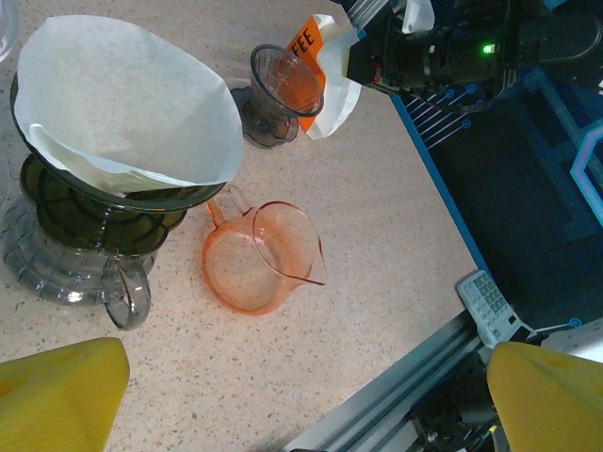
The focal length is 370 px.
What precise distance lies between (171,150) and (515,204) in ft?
2.247

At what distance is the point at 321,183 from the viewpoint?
528 millimetres

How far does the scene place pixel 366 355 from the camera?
444 mm

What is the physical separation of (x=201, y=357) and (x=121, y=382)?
0.823 ft

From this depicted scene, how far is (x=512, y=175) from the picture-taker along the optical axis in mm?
698

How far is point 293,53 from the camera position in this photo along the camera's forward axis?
20.34 inches

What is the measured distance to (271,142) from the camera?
479mm

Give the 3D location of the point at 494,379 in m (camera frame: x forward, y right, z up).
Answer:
(0.090, 0.048, -0.038)

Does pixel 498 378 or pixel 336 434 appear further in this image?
pixel 336 434

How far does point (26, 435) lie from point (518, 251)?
0.799 metres

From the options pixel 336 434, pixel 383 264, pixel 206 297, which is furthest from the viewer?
pixel 383 264

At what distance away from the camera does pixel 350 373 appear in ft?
1.368

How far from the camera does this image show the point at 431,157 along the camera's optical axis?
80.9 centimetres

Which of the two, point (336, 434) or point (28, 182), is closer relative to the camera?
point (28, 182)

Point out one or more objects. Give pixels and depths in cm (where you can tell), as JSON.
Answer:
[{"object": "white coffee filter", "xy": [123, 99], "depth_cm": 20.9}, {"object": "white packet", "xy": [325, 66], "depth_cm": 49.7}, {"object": "dark dripper", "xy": [85, 202]}, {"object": "glass server", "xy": [66, 265]}, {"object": "orange measuring cup", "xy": [259, 259], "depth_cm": 40.4}]

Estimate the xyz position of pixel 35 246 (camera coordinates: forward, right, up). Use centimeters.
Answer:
(24.2, -17.7, -1.4)

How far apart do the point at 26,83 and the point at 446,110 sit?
77.6cm

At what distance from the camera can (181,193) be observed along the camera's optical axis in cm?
18.3
